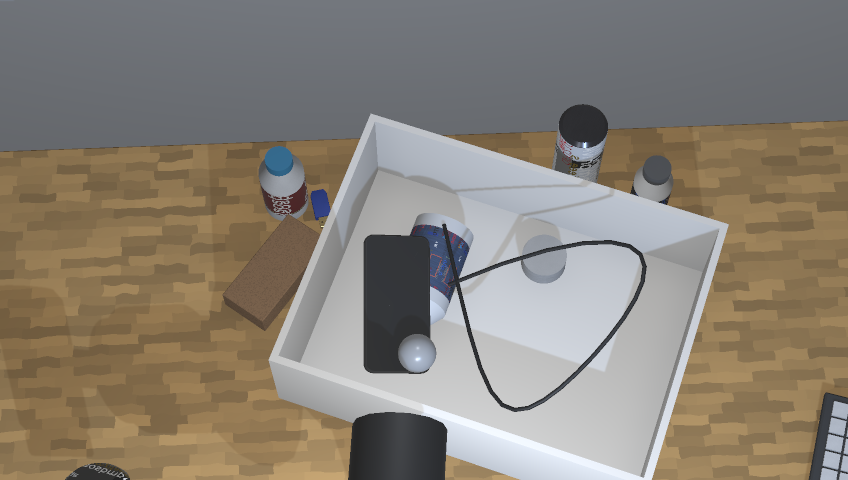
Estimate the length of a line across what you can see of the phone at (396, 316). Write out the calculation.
True size ≈ 14.6 cm
Opposite edges: (396, 235), (396, 373)
Size in pixels = 373 − 235 = 138 px
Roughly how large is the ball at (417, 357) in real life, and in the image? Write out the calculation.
True size ≈ 3.8 cm
Opposite edges: (417, 334), (417, 371)
Size in pixels = 371 − 334 = 37 px
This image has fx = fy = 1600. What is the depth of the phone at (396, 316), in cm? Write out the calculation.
Depth = focal length × true size ÷ size in pixels = 1600 × 14.6 ÷ 138 = 169.3 cm
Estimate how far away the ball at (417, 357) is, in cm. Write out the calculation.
Depth = focal length × true size ÷ size in pixels = 1600 × 3.8 ÷ 37 = 164.3 cm
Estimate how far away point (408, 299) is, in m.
1.693
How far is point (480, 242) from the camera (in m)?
1.803
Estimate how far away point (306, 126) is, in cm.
257.9
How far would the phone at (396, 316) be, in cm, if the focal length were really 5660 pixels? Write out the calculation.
Depth = focal length × true size ÷ size in pixels = 5660 × 14.6 ÷ 138 = 598.8 cm
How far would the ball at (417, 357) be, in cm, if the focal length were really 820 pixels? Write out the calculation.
Depth = focal length × true size ÷ size in pixels = 820 × 3.8 ÷ 37 = 84.2 cm
